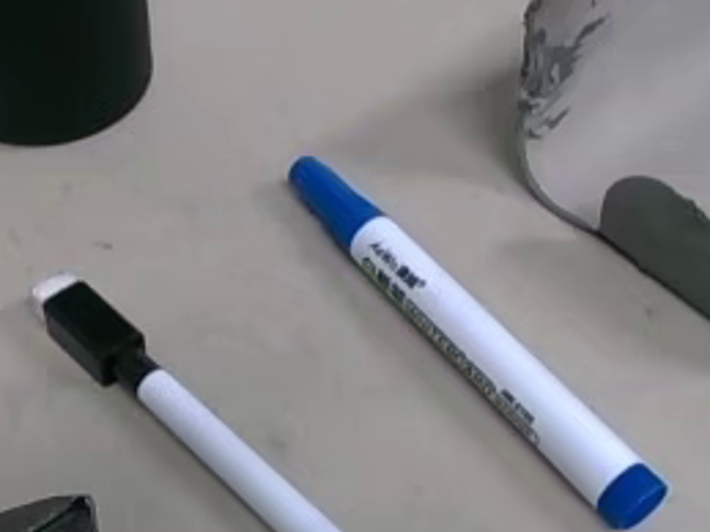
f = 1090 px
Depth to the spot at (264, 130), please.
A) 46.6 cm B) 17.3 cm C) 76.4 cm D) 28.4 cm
D
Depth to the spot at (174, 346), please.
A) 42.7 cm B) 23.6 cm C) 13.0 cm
B
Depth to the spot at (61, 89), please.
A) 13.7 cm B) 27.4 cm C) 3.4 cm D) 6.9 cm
B
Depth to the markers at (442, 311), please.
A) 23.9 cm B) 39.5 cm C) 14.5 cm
A
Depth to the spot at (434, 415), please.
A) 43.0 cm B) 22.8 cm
B
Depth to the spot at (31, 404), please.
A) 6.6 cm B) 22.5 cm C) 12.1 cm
B
